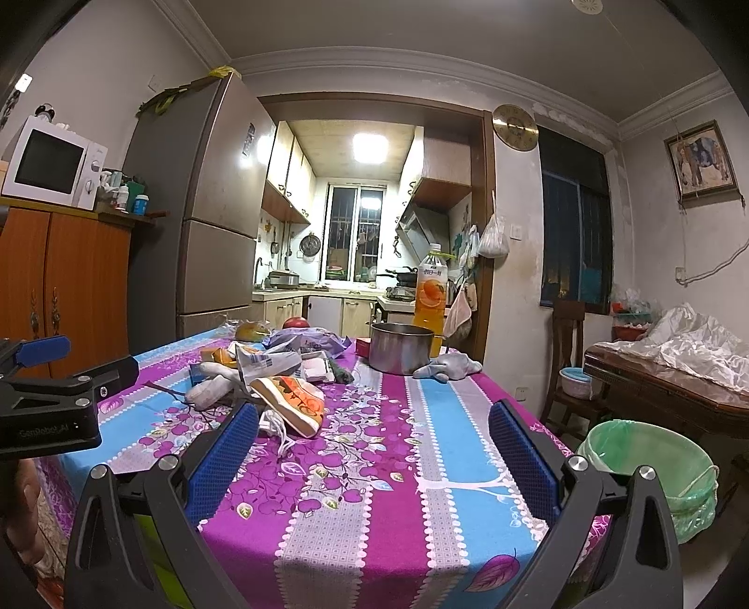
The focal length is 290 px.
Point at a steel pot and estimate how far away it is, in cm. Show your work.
Location: (400, 346)
Endpoints: (369, 345), (430, 353)
Size in pixels = √((430 - 369)² + (353 - 345)²) = 62 px
Physical size ≈ 13.7 cm
Depth = focal length · physical size / size in pixels = 290 · 13.7 / 62 = 64.1 cm
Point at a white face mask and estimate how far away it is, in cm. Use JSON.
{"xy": [275, 427], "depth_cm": 30.8}
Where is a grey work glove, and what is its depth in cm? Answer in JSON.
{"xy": [211, 386], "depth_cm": 34.6}
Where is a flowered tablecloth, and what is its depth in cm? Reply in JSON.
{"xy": [364, 492], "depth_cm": 23.3}
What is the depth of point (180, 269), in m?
0.888
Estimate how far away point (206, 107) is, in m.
0.803
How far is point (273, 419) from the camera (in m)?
0.313
